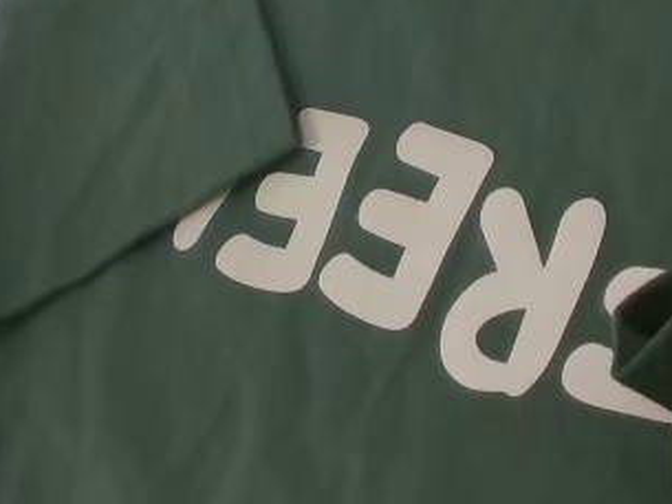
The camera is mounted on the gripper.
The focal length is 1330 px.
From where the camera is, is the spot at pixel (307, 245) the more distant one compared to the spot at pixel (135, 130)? no
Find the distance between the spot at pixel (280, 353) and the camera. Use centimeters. 35.2
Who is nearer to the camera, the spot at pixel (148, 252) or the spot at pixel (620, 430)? spot at pixel (620, 430)
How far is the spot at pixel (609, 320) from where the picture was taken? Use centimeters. 29.7
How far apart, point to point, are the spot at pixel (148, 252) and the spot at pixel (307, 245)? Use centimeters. 6.3
